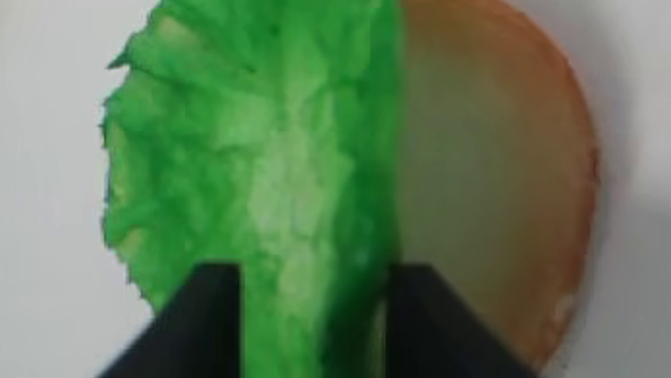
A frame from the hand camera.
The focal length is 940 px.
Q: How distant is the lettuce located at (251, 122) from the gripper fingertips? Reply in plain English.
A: Distance from the claw tips to the lettuce located at (251, 122) is estimated at 0.03 metres.
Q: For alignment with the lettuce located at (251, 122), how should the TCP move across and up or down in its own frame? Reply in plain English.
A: In gripper coordinates, pointing the fingers straight at the lettuce located at (251, 122) calls for a shift of 0.01 metres left and 0.02 metres up.
